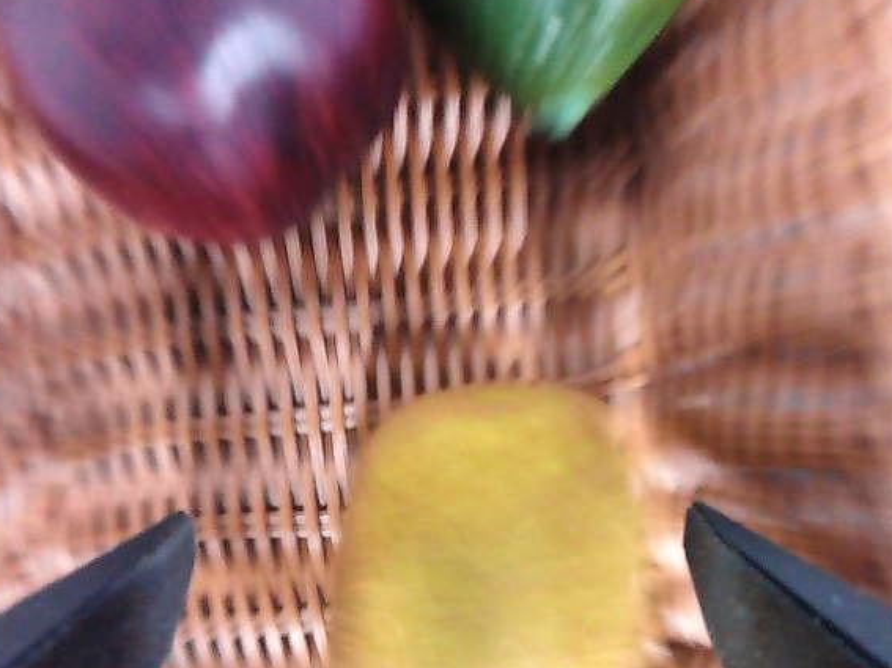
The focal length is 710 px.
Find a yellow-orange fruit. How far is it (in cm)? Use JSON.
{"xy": [494, 561], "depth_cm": 10.7}
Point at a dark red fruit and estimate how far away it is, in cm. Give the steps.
Position in the image: (197, 96)
Opposite edges: (25, 109), (392, 109)
Size in pixels = 392 − 25 = 367 px
Actual size ≈ 5.4 cm
Depth = focal length × actual size / size in pixels = 710 × 5.4 / 367 = 10.4 cm
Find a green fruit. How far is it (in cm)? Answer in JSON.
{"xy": [557, 32], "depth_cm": 10.7}
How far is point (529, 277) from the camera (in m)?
0.154
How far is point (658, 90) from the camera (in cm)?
13.7
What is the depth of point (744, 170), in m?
0.121
